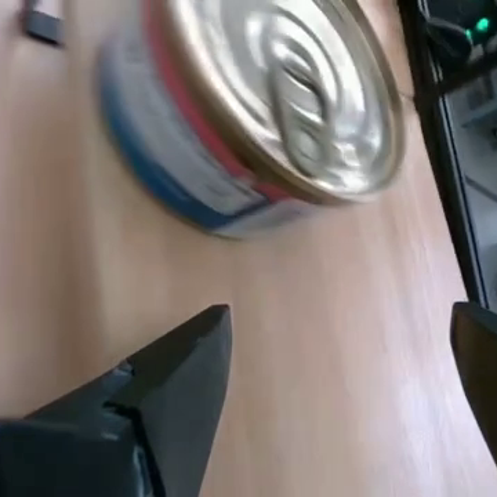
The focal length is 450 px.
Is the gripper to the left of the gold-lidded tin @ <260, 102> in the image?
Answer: no
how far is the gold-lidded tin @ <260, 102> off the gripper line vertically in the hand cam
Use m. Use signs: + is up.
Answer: 0.051
